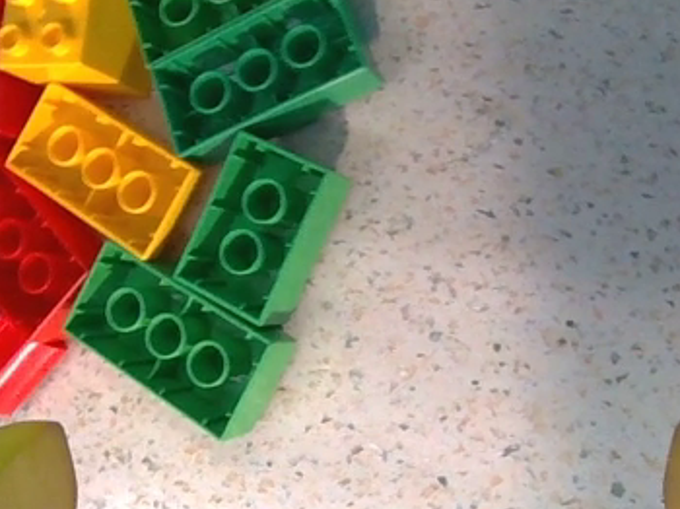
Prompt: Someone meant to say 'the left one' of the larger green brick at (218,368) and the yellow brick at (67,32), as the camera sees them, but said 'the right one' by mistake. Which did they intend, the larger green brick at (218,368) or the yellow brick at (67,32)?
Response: the yellow brick

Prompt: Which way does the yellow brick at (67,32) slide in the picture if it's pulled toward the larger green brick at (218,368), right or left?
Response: right

